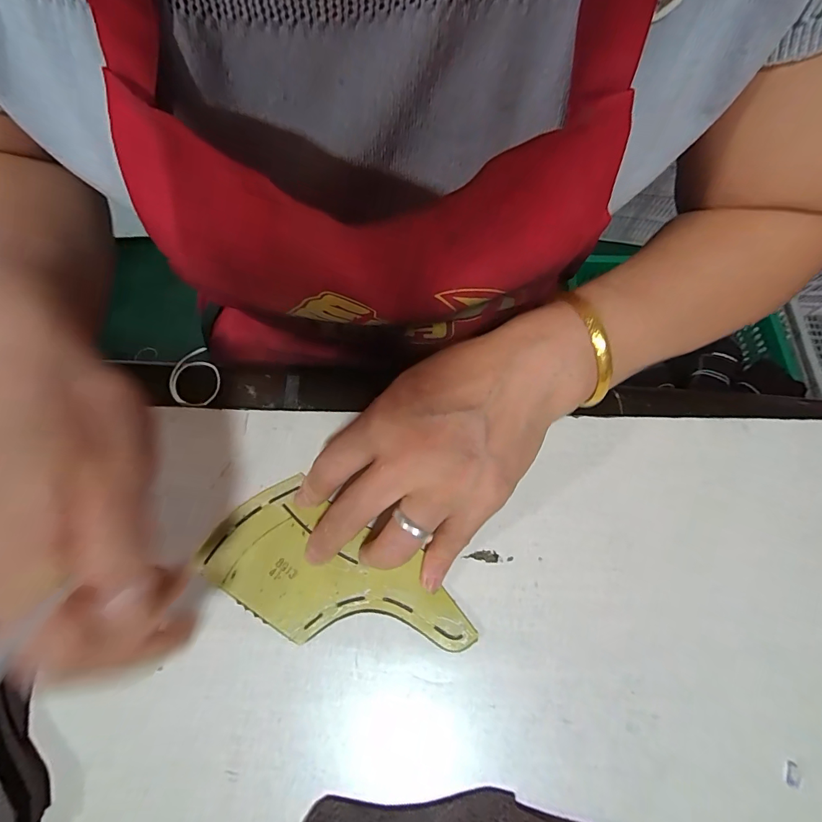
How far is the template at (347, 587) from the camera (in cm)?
22.4
